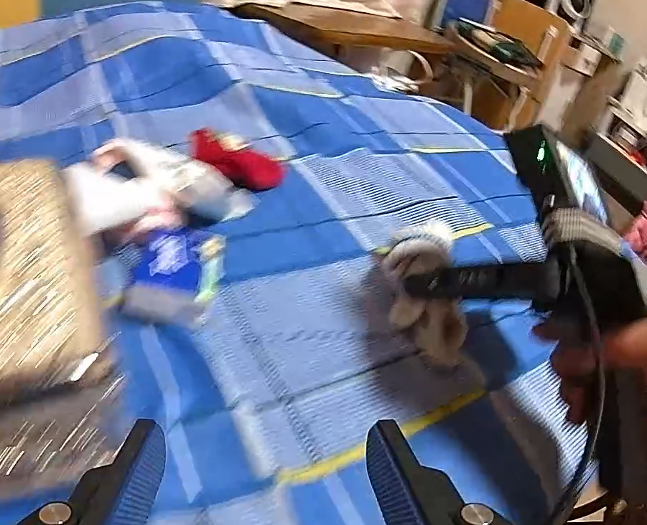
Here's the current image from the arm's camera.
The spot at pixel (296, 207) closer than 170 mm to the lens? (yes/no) No
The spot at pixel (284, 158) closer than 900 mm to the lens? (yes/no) Yes
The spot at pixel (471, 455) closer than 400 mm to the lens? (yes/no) Yes
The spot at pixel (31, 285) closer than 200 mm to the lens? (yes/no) Yes
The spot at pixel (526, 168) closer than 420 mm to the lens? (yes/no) Yes
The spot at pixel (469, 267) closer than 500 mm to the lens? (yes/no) Yes
